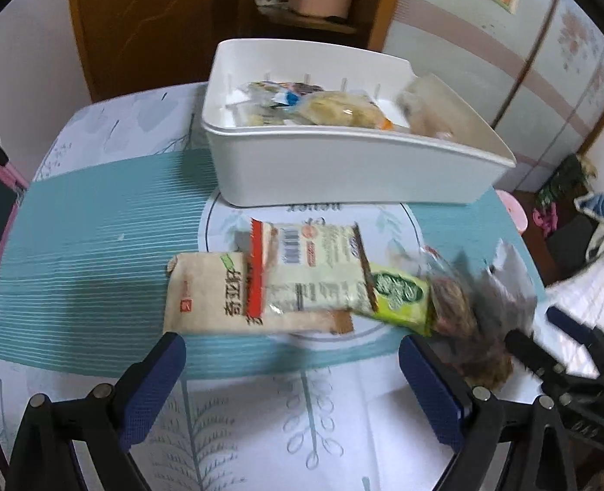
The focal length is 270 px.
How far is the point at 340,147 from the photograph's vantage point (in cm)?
18.0

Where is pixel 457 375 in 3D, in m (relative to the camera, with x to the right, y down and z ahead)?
(0.055, 0.044, 0.074)

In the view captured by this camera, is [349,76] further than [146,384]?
Yes

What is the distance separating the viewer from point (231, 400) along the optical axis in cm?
14.7

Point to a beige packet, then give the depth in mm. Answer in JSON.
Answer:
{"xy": [213, 297], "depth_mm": 169}

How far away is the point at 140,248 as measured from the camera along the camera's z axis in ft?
0.638

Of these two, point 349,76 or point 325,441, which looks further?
point 349,76

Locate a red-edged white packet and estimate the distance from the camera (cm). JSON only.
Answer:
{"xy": [308, 271], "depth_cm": 17.3}

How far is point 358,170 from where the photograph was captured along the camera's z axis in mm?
207

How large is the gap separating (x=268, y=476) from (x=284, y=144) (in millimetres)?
220

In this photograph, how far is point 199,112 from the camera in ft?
1.009

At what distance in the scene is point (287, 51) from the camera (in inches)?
11.85

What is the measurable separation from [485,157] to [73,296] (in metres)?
0.388

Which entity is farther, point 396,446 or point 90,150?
point 90,150

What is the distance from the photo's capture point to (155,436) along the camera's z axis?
12.3 centimetres

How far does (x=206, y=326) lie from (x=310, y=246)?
8.7cm

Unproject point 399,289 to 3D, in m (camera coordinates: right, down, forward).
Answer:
(0.073, 0.032, 0.189)

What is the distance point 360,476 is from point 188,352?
0.149 meters

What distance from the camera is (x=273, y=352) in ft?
0.557

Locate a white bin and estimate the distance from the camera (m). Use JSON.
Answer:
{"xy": [348, 171], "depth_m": 0.206}

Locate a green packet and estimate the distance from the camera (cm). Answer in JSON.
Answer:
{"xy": [400, 293], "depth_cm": 18.8}
